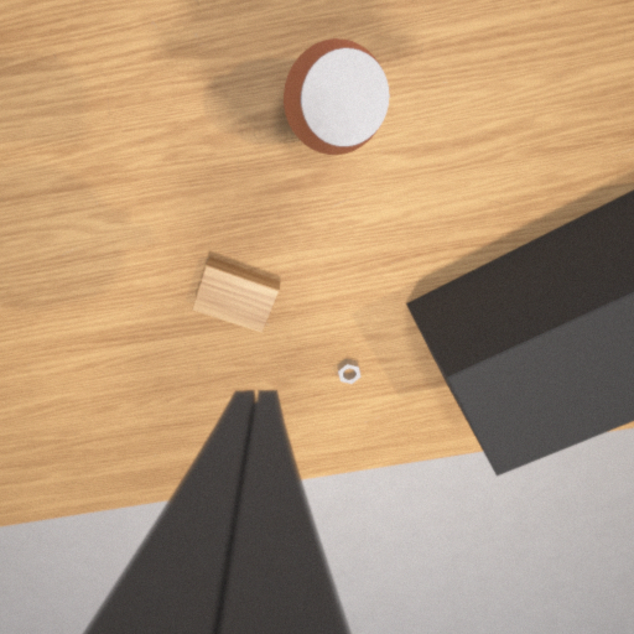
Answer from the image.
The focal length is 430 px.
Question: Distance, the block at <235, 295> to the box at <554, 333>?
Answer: My estimate is 19 centimeters.

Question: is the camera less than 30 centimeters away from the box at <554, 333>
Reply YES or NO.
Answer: YES

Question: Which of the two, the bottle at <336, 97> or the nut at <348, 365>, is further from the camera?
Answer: The nut is deeper.

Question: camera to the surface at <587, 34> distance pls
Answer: Roughly 24 centimeters.

